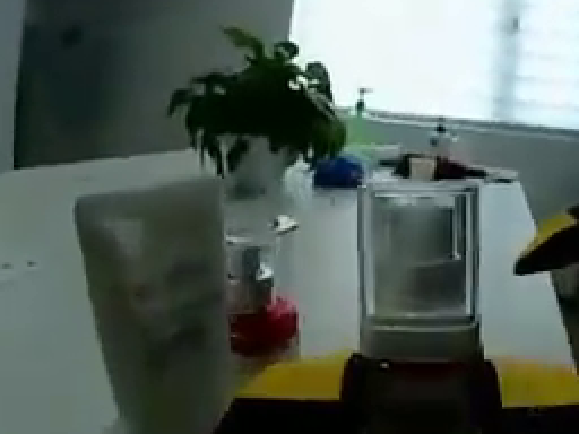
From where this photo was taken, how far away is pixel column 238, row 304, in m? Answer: 0.180 m
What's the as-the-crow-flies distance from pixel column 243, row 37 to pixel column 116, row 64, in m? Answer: 2.308 m
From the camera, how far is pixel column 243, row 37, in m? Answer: 1.051 m
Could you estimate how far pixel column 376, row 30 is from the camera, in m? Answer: 2.356 m
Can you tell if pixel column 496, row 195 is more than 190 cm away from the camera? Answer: No
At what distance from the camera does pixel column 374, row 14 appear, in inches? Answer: 92.2 in
